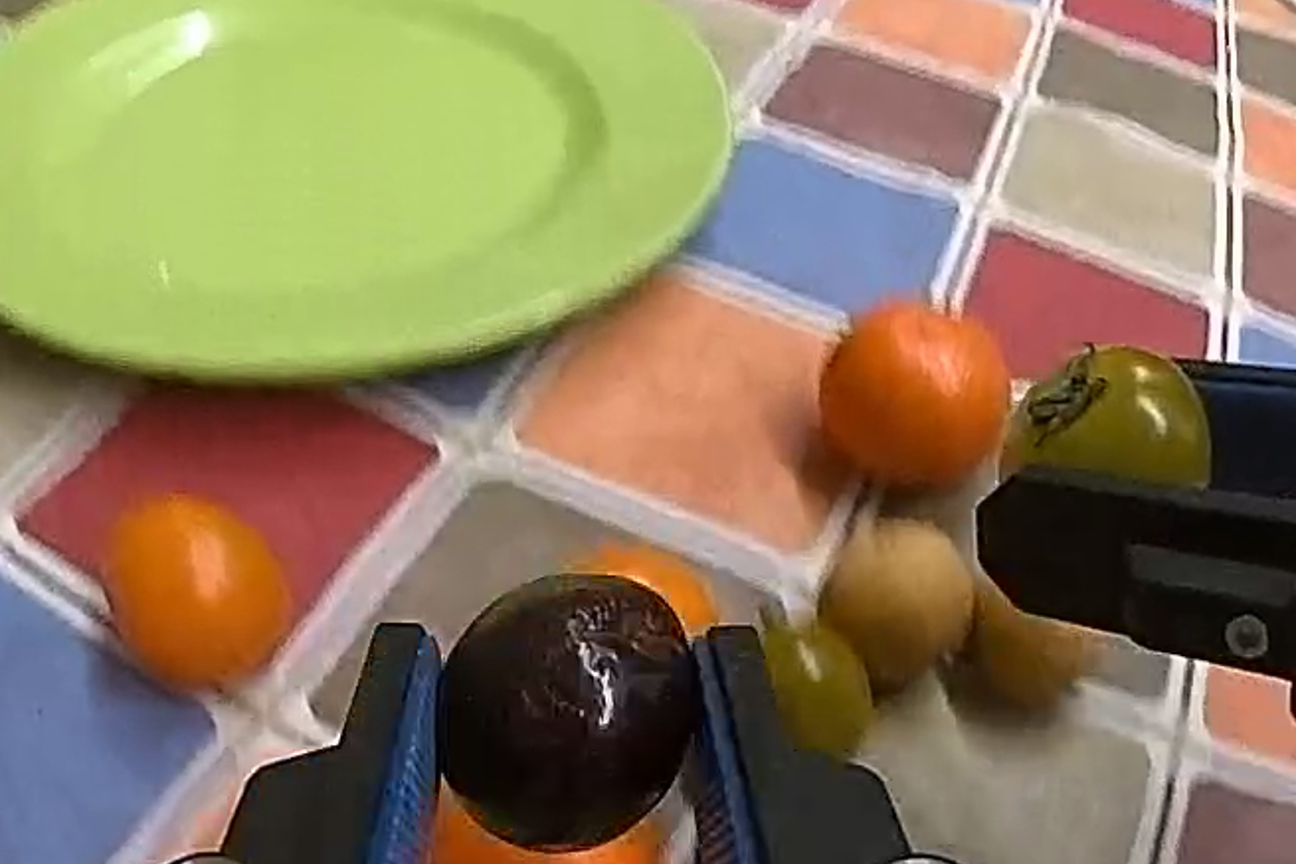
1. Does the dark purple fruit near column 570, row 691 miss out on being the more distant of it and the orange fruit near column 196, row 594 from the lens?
yes
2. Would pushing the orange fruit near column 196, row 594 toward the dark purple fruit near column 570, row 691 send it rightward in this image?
yes
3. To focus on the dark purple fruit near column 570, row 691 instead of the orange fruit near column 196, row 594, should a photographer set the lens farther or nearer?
nearer
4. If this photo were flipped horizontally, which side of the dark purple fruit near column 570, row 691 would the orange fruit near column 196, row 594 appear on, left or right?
right
